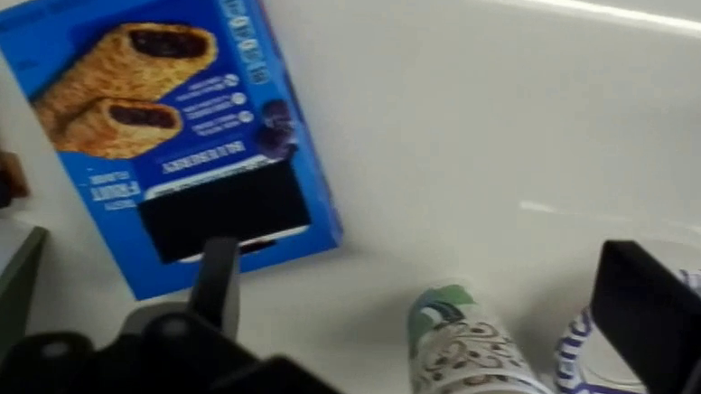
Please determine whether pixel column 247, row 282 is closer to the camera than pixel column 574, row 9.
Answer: No
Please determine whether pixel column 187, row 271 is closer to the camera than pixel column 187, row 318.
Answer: No
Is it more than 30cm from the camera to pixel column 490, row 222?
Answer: Yes
